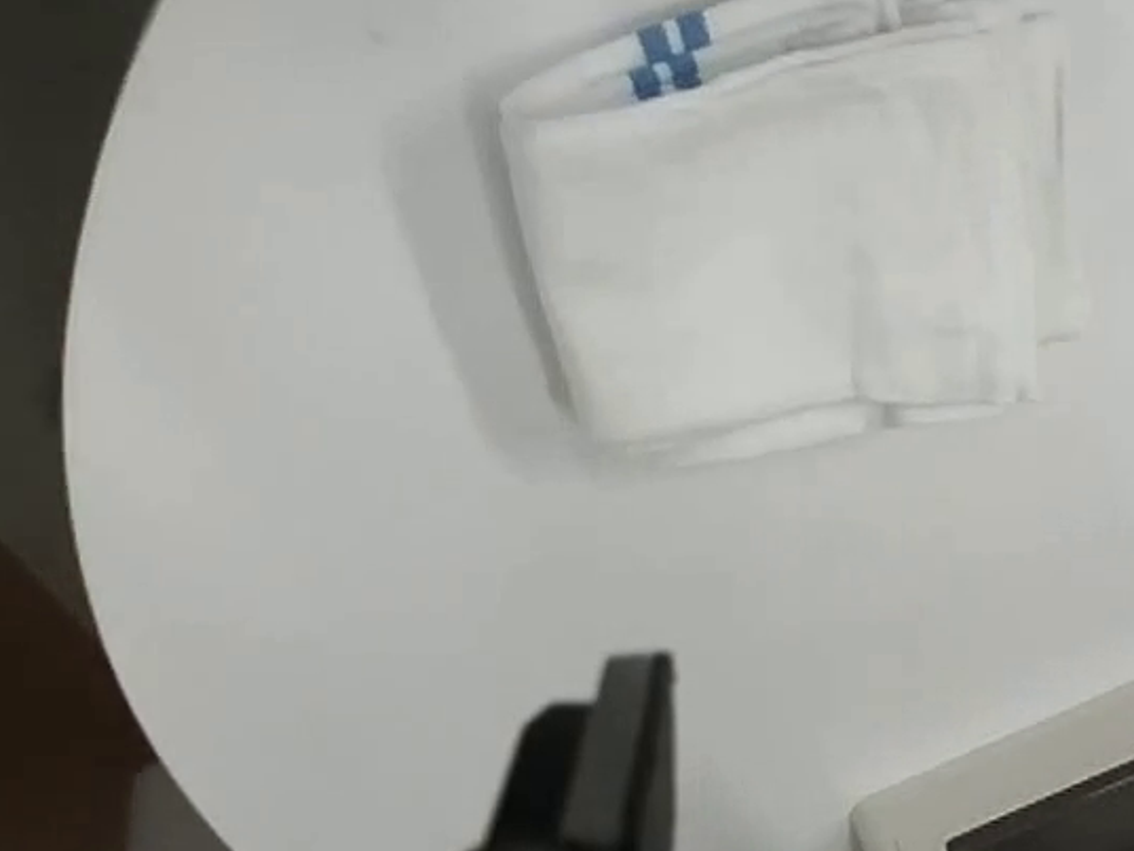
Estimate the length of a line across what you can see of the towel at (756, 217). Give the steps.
Real size ≈ 20.3 cm
Edge pixels: (531, 257), (1062, 164)
Size in the image = √((1062 − 531)² + (257 − 164)²) = 539 px
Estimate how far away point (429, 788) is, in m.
0.76
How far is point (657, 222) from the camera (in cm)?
52.6
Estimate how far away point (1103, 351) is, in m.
0.69
